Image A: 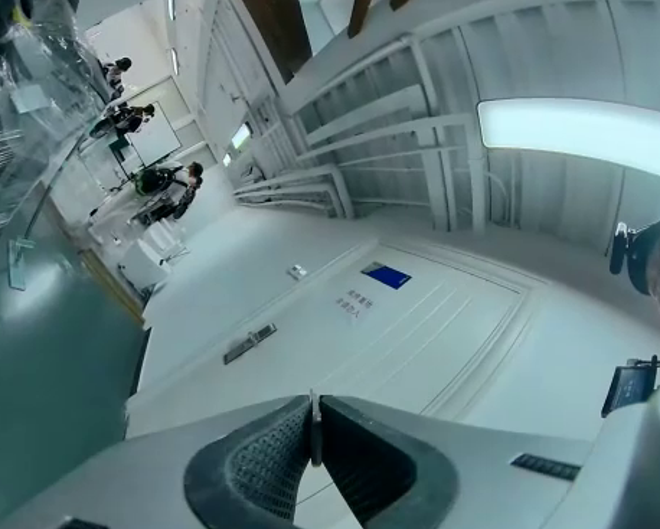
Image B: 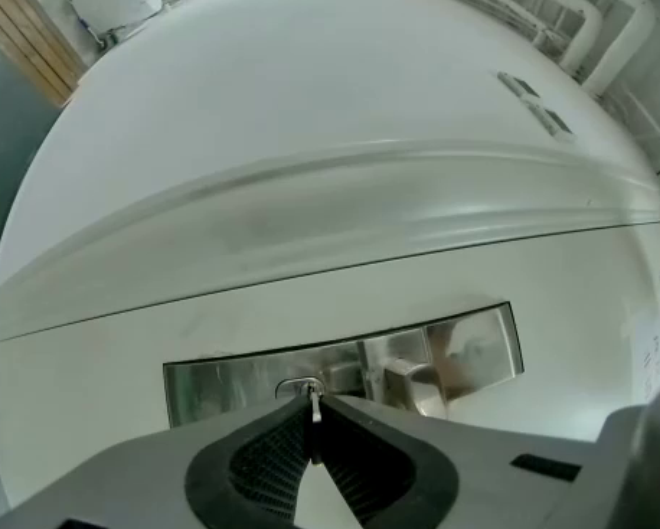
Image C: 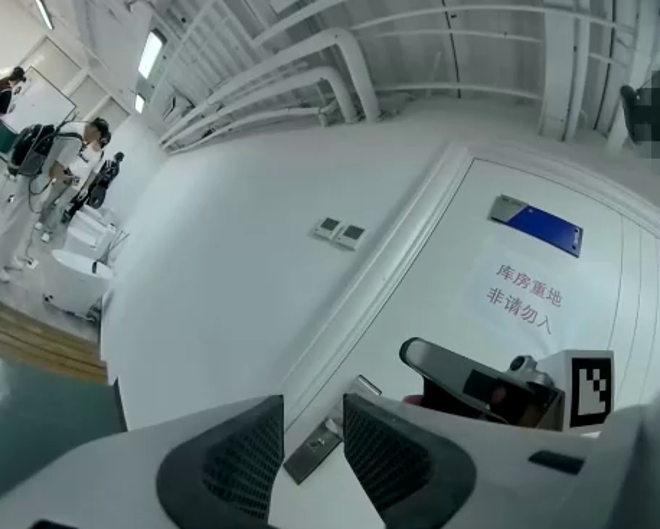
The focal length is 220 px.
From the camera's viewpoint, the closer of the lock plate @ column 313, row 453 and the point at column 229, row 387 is the lock plate @ column 313, row 453.
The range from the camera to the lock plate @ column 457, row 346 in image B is 16 cm.
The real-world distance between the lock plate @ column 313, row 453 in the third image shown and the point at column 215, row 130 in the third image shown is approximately 315 cm.
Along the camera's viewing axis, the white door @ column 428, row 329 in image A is 80 cm out.
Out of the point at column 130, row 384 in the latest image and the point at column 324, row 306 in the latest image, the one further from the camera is the point at column 130, row 384 in the latest image.
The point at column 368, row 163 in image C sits 94 cm from the camera.
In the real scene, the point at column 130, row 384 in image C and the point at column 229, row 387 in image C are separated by 88 cm, point to point.
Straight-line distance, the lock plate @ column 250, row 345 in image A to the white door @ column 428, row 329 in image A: 87 cm.
